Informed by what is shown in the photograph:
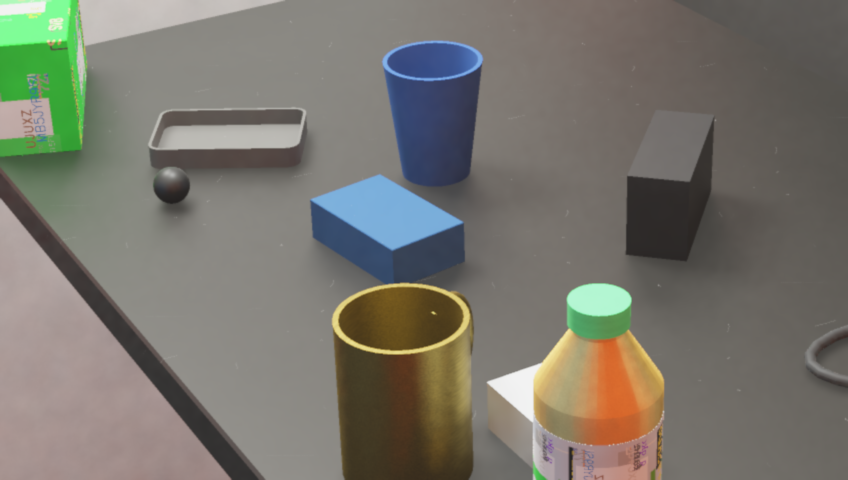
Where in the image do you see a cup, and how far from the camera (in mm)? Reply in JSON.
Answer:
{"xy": [434, 109], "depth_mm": 1309}

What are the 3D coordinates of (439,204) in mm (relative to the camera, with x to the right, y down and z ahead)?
(11, -25, 1321)

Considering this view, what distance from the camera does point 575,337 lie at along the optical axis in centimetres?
89.9

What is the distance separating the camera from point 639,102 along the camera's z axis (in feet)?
4.793

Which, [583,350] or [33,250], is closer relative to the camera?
[583,350]

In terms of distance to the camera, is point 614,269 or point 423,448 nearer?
point 423,448

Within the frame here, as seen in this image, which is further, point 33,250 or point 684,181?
point 33,250

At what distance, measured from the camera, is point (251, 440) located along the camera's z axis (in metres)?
1.073

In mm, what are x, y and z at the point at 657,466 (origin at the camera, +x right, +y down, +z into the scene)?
(114, 110, 924)

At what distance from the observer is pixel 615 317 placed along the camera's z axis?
886 millimetres

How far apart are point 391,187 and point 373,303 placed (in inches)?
10.25

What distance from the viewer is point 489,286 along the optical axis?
121.8 cm

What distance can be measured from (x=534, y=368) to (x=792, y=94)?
48.7 cm

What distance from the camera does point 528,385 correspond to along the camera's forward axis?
41.61 inches

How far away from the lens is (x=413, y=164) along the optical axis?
134.1 cm

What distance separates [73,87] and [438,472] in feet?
1.729

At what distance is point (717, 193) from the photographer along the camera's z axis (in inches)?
52.04

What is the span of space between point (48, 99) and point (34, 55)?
0.036m
